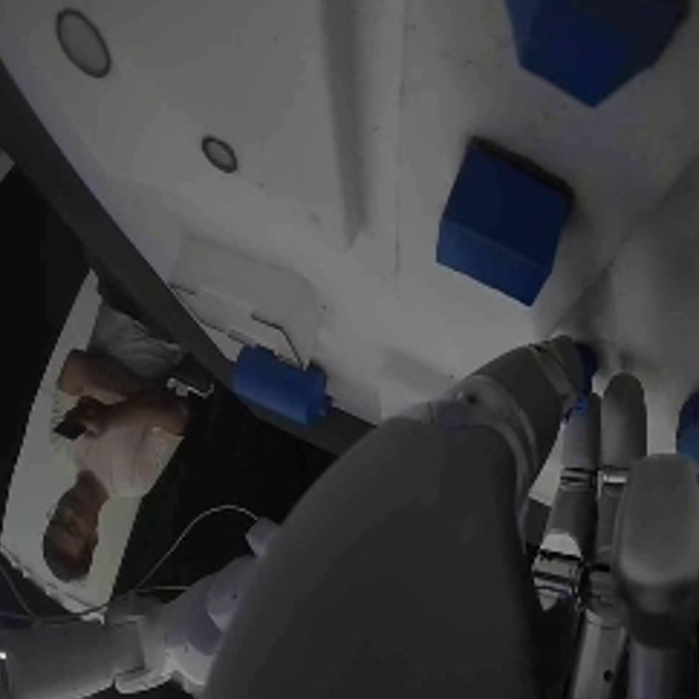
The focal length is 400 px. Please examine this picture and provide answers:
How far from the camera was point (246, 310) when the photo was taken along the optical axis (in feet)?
0.59

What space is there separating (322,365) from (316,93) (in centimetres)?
19.1

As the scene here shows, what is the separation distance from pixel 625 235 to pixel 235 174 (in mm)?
107

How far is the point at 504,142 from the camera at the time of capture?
0.227ft

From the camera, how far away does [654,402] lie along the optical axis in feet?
0.38

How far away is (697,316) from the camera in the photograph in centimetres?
7.5

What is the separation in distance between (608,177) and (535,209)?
1.5 centimetres

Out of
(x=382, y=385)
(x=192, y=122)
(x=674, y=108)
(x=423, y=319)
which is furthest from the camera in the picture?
(x=382, y=385)

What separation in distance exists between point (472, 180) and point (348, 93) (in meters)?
0.04

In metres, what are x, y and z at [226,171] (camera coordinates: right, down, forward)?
(-0.039, -0.044, 0.122)

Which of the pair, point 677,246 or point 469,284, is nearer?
point 677,246

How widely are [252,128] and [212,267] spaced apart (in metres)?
0.09

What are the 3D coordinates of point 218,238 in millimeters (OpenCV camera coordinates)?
(-61, -42, 182)

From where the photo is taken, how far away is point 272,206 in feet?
0.41

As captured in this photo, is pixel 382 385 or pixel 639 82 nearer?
pixel 639 82

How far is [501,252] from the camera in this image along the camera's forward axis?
6.8 cm

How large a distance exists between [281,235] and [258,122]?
5.9 centimetres

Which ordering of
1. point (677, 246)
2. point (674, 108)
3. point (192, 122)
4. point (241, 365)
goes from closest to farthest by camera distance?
point (674, 108)
point (677, 246)
point (192, 122)
point (241, 365)

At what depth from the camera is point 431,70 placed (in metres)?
0.07

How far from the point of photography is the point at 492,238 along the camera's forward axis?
0.07m

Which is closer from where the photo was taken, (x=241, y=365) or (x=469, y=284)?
(x=469, y=284)

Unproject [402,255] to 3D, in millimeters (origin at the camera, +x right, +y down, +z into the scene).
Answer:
(14, -22, 114)

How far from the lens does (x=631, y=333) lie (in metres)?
0.10
